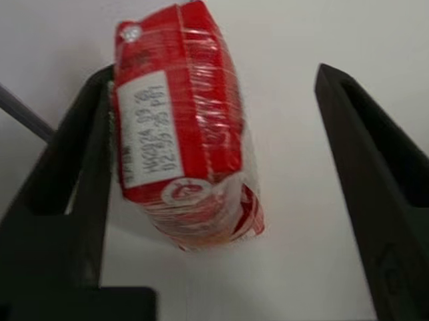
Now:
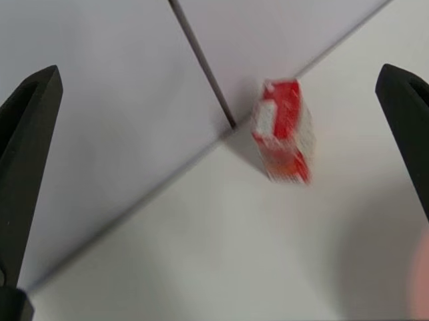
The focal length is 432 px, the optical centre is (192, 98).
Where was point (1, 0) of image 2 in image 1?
out of view
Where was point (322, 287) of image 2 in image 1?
out of view
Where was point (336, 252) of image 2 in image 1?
out of view
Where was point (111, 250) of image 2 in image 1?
out of view
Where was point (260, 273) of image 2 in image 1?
out of view
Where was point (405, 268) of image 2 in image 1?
out of view
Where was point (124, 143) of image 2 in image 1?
out of view
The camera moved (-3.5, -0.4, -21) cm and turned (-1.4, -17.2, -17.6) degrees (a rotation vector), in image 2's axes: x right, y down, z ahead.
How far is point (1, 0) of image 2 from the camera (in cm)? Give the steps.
Same point in image 1: out of view, so can't triangulate
Depth ≈ 23.1 cm
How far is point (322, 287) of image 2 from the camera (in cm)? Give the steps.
Same point in image 1: out of view, so can't triangulate
Depth ≈ 32.2 cm
